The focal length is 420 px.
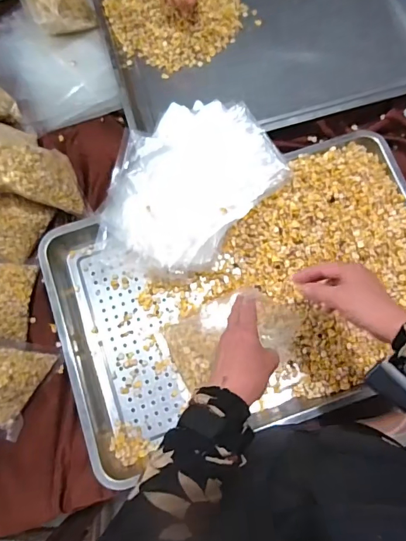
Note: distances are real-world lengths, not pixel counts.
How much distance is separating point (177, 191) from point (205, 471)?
42.3 centimetres

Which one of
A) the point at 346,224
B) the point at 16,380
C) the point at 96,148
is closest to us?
the point at 16,380

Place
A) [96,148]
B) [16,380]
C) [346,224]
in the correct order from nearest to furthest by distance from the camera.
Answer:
[16,380] < [346,224] < [96,148]

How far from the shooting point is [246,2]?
2.680ft

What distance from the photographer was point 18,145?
2.018ft

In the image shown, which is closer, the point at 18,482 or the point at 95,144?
the point at 18,482

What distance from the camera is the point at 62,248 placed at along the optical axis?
26.92 inches

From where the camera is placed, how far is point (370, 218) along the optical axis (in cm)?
67.1

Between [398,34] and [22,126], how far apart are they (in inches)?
28.96

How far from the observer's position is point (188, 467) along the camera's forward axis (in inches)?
13.77

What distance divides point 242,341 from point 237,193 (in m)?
0.29

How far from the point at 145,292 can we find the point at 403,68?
0.63 meters

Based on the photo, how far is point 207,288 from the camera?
2.237 ft

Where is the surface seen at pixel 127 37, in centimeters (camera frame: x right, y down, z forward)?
(-14.6, -45.4, 79.8)

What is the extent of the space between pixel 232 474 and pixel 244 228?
405 mm

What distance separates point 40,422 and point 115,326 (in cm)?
17.8

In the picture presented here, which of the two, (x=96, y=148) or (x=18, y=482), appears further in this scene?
(x=96, y=148)

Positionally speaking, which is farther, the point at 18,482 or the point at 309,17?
the point at 309,17

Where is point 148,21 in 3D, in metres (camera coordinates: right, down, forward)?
(-0.105, -0.476, 0.783)

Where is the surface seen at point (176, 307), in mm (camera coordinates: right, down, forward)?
(-43, 60, 680)

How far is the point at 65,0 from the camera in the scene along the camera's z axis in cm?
72.0

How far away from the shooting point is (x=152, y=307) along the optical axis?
680mm

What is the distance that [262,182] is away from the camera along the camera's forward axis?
66.5 cm
